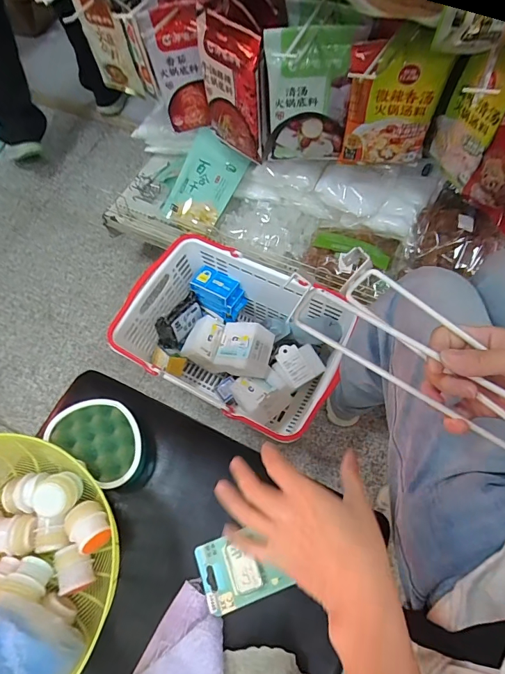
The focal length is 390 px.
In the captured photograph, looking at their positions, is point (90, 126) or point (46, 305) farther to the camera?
point (90, 126)

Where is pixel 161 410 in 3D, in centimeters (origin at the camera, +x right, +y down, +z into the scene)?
(-12.0, 9.7, 51.8)

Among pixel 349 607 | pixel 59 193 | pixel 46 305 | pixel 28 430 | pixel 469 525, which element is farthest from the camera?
pixel 59 193

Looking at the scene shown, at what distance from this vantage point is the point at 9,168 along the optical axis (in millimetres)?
1270

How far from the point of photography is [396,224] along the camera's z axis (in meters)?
0.819

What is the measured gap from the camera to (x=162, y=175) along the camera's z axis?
91.9cm

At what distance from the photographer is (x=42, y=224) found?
1.195 metres

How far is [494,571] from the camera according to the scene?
342mm

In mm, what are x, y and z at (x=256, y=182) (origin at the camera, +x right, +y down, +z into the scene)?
(9, -354, 896)

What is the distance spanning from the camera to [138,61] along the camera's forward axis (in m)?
0.725

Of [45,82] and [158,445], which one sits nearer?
[158,445]

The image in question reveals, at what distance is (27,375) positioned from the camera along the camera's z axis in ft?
3.278

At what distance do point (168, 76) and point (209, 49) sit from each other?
117 millimetres

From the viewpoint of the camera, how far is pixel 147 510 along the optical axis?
1.514ft

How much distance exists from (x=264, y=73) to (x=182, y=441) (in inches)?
23.46

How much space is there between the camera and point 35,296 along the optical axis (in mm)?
1089

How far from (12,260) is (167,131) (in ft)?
1.969

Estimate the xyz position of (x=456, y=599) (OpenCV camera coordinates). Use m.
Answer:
(0.185, 0.238, 0.355)

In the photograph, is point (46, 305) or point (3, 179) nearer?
point (46, 305)

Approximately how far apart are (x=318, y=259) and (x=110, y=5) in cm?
56.4

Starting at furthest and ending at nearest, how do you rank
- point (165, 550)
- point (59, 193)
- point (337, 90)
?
point (59, 193)
point (337, 90)
point (165, 550)

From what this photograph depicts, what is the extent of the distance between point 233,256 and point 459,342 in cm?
57.4

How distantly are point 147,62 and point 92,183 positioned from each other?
610 mm
